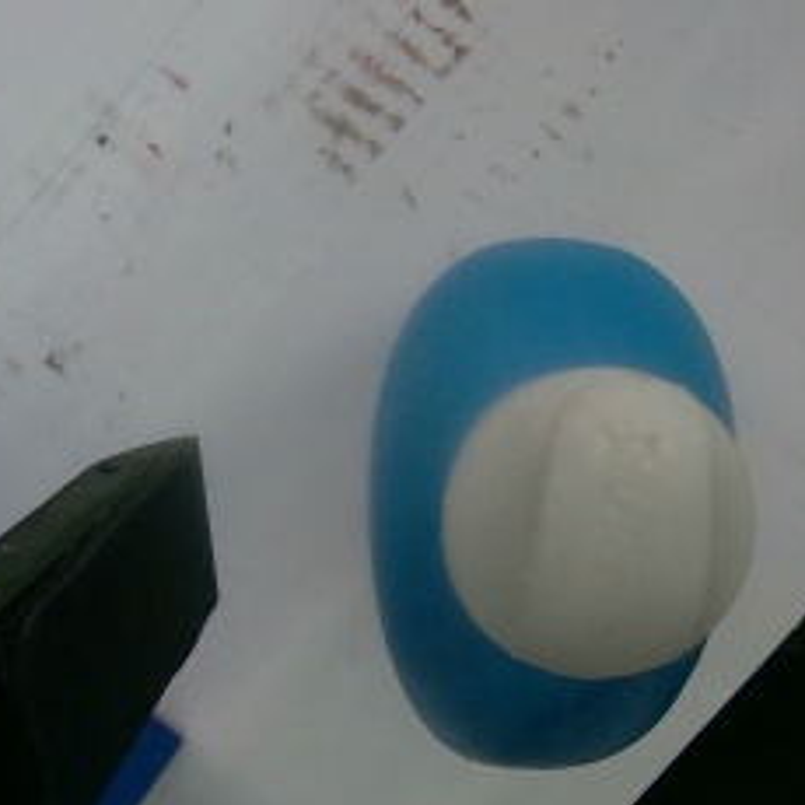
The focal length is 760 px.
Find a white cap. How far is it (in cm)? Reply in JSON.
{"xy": [600, 495], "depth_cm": 6.8}
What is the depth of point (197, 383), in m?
0.26
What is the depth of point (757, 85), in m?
0.26
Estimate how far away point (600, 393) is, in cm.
7.0
